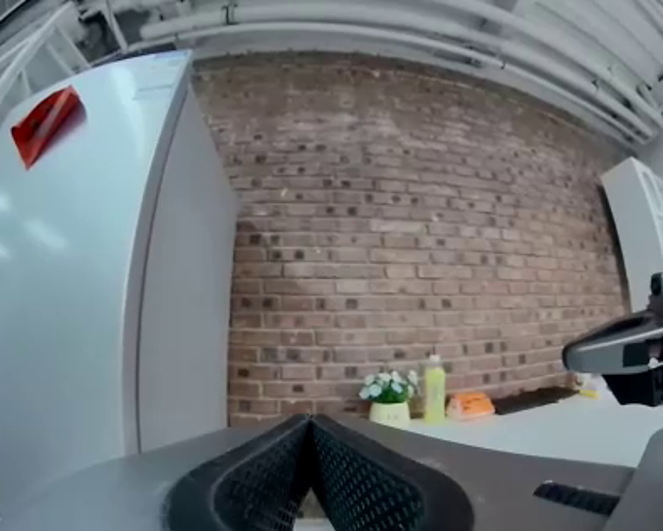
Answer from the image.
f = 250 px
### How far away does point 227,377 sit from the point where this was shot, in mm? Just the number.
759

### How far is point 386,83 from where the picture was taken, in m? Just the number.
1.188

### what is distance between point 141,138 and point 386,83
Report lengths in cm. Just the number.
130.7

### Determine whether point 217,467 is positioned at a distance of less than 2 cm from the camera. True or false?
False

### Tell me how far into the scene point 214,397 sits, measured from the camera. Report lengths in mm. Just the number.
562

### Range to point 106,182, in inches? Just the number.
10.3

